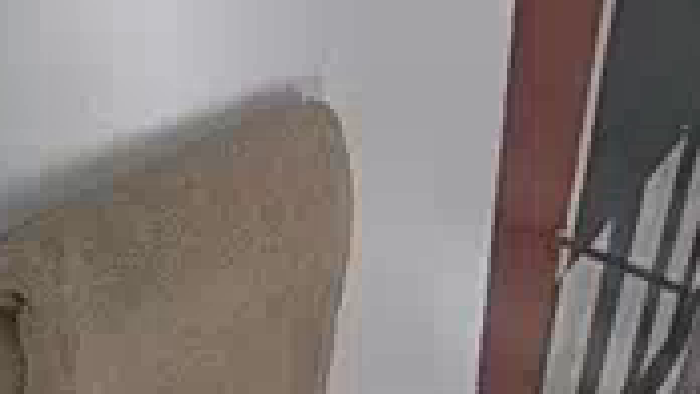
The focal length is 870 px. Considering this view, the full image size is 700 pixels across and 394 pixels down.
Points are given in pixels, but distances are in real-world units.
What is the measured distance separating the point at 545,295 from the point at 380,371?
3.356m

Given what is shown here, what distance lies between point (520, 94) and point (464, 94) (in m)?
2.315

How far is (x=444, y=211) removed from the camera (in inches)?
22.05

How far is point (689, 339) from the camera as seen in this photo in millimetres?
7480

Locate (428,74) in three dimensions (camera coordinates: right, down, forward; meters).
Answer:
(0.043, -0.068, 0.481)

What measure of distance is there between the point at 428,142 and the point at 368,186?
0.195 feet

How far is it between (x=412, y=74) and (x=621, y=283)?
15.224 feet

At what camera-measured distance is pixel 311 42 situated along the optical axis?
389mm

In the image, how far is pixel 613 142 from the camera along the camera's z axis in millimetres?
3867

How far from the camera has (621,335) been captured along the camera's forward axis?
5.310 m

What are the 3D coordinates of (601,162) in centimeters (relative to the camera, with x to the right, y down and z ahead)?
(108.6, -15.3, 381.4)

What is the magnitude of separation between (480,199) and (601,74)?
294.9 cm

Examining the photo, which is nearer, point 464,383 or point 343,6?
point 343,6

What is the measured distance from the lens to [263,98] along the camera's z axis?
377 mm

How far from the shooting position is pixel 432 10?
1.503 ft

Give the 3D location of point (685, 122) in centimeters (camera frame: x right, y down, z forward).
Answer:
(184.1, -41.4, 482.7)

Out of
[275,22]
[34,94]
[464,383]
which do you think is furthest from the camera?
[464,383]

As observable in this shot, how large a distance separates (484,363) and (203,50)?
3.275 m

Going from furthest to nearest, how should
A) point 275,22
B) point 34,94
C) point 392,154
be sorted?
point 392,154, point 275,22, point 34,94

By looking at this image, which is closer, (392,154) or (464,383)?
(392,154)

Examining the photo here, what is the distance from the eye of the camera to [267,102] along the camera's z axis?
382 mm

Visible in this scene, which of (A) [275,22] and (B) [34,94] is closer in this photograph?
(B) [34,94]

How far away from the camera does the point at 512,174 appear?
2984 mm
